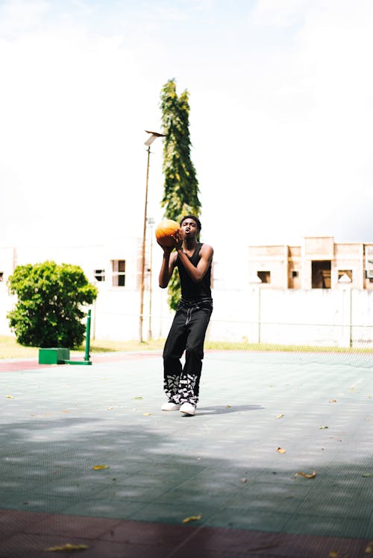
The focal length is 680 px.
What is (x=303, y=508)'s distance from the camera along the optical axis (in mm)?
3738

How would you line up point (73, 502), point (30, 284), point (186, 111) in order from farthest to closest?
point (186, 111)
point (30, 284)
point (73, 502)

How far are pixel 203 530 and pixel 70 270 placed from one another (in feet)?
63.3

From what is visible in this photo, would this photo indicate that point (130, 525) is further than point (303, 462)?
No

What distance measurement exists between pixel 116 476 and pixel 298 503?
125cm

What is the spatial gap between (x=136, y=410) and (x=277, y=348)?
63.1 ft

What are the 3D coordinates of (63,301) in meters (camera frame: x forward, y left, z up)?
(21.92, 3.97, -0.72)

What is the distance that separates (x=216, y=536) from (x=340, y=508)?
0.89m

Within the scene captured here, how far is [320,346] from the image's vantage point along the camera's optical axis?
28.0 meters

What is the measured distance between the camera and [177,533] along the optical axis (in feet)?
10.7

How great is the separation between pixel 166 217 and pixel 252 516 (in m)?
30.5

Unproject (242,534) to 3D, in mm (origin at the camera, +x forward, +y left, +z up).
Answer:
(3254, -269, -1221)

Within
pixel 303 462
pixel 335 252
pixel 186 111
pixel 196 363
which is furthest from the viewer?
pixel 335 252

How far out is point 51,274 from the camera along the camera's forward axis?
21.6m

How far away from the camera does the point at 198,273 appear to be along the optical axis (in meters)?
7.29

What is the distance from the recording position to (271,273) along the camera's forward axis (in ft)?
168

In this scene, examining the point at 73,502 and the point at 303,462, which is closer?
the point at 73,502

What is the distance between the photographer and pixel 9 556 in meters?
2.92

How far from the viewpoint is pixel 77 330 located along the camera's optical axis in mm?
22234

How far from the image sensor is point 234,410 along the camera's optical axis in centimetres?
809

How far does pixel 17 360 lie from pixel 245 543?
46.6 ft

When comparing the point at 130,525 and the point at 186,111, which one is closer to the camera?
the point at 130,525

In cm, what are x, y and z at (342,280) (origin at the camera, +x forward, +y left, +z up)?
(2909, -667, -6)
